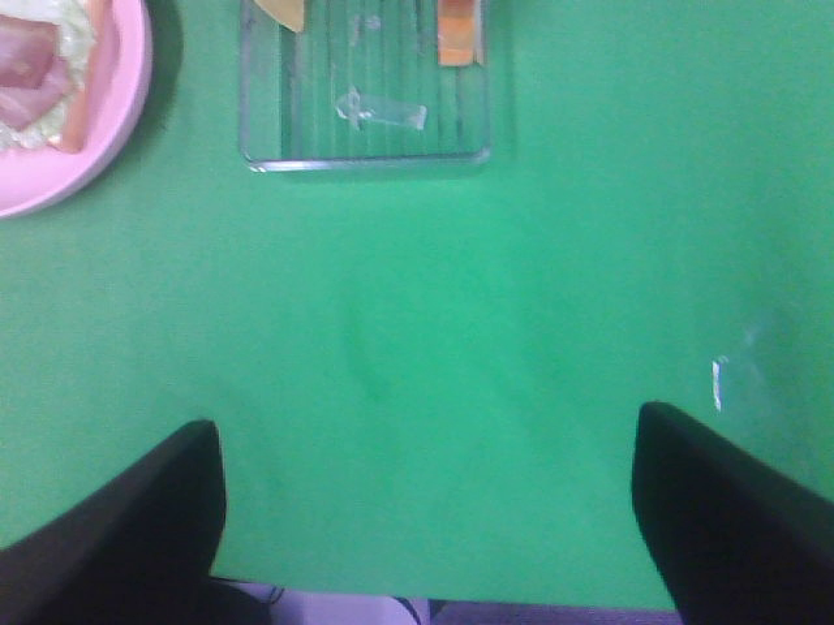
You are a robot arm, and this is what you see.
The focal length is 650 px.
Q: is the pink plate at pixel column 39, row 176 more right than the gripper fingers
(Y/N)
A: N
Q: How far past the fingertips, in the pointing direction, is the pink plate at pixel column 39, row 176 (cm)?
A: 29.7 cm
